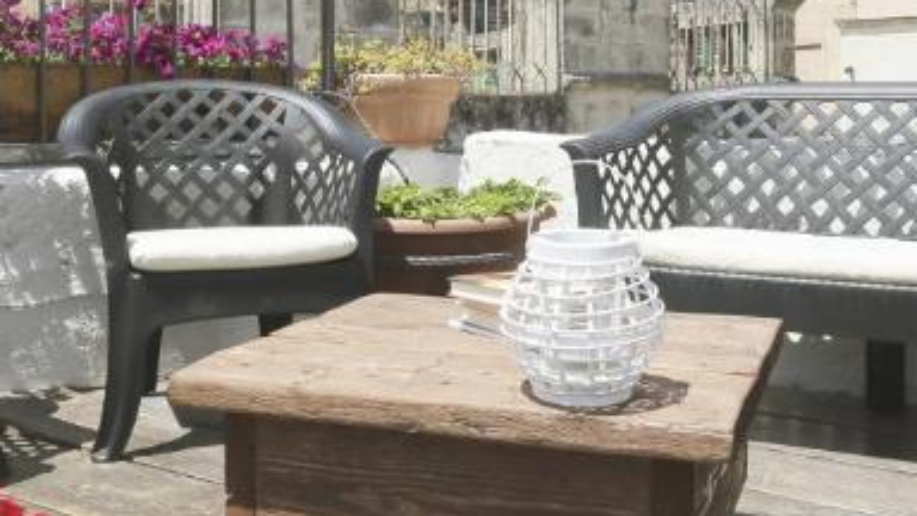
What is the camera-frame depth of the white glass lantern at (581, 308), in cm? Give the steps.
Edges: (581, 227), (581, 411)
Real span across the line of sight ≈ 28.3 cm
Span in the image = 411 − 227 = 184 px
Focal length ≈ 1180 px
Distance = focal length × real span ÷ span in the image = 1180 × 28.3 ÷ 184 = 181.5 cm
